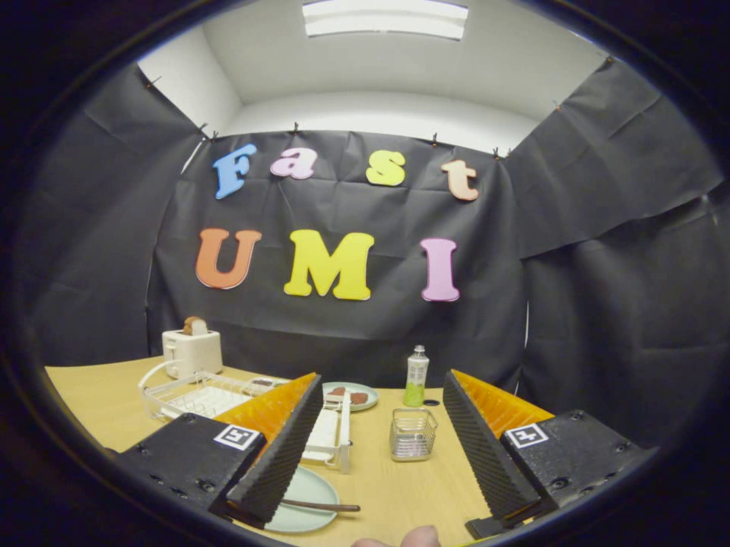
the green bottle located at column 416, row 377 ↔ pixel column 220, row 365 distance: 631 mm
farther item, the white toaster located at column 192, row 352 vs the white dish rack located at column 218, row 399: the white toaster
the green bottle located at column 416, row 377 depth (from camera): 578 mm
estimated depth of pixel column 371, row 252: 955 mm
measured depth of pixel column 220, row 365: 660 mm
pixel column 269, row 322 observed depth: 863 mm
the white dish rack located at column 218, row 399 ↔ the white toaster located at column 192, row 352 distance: 182 mm
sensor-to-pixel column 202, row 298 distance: 844 mm
